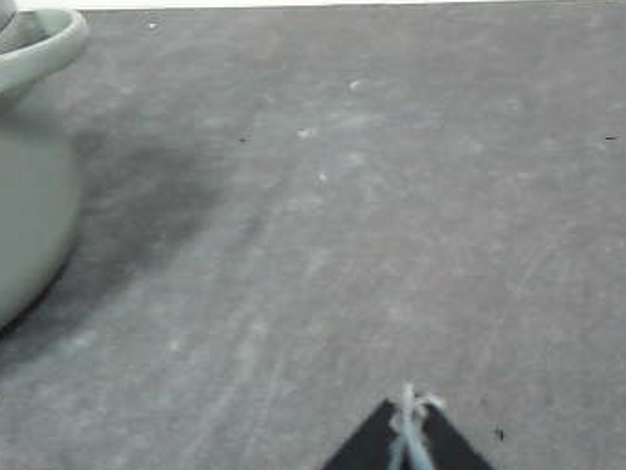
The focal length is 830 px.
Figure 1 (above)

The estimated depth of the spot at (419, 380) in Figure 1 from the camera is 313 mm.
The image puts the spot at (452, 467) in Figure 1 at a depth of 102 mm.
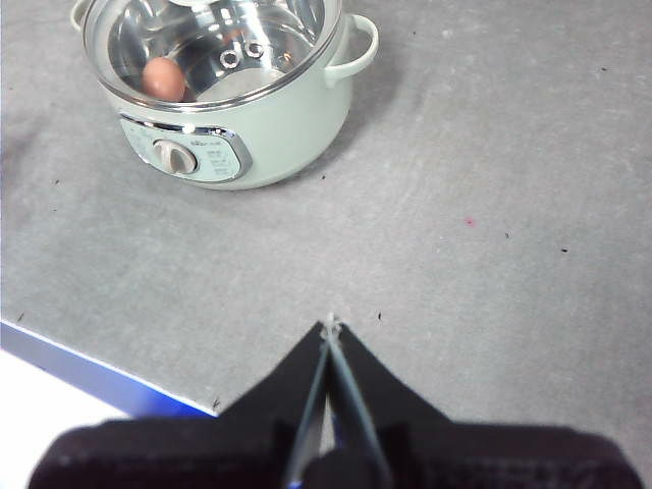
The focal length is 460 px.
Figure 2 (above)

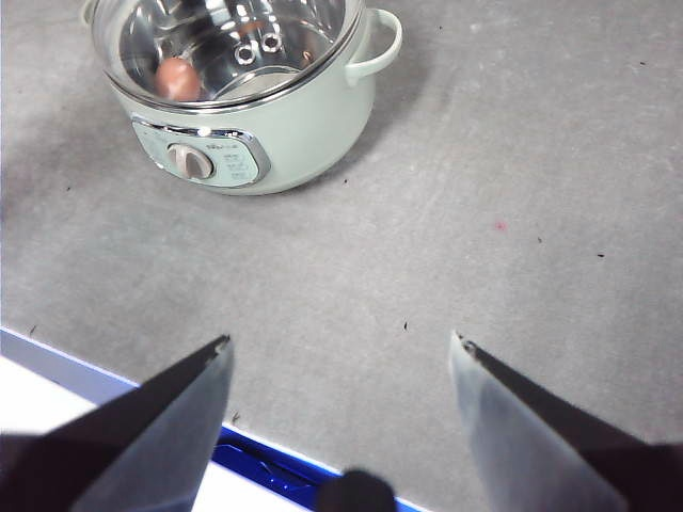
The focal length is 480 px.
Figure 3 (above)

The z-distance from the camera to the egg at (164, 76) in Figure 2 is 453 mm.
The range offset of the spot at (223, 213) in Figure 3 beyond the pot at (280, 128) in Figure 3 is 93 mm.
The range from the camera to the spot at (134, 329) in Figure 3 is 441 mm.
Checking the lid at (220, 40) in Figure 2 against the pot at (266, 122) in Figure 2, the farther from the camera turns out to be the lid.
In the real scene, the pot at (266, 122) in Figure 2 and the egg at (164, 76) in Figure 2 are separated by 138 mm, point to point.
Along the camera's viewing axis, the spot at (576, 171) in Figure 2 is 469 mm out.
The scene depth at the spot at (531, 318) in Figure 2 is 407 mm.
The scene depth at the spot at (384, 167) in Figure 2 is 492 mm.
